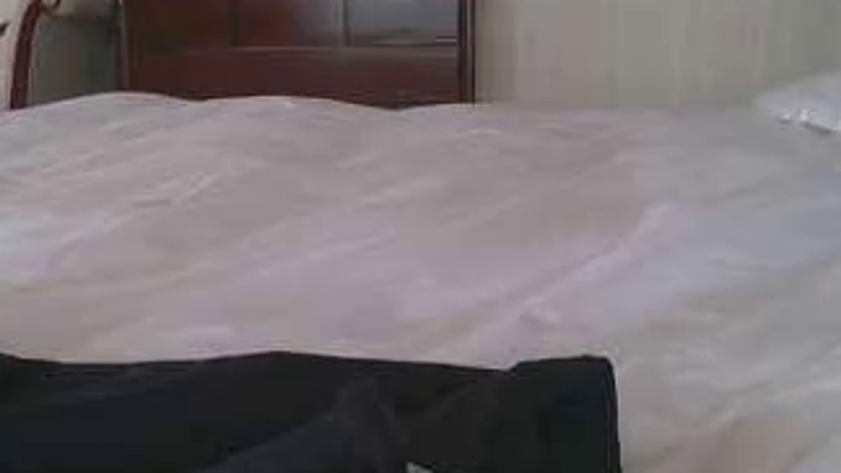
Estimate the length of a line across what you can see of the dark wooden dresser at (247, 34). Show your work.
True size: about 113.8 cm
Opposite edges: (119, 32), (472, 38)
Apparent size = sqrt((472 - 119)^2 + (38 - 32)^2) = 353 px
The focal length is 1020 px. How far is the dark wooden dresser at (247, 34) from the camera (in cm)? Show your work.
Distance = focal length * true size / apparent size = 1020 * 113.8 / 353 = 328.8 cm
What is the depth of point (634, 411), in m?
0.432
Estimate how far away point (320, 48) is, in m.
3.198
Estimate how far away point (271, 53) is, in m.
3.228
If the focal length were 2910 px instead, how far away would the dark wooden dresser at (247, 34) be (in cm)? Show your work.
Distance = focal length * true size / apparent size = 2910 * 113.8 / 353 = 938.1 cm
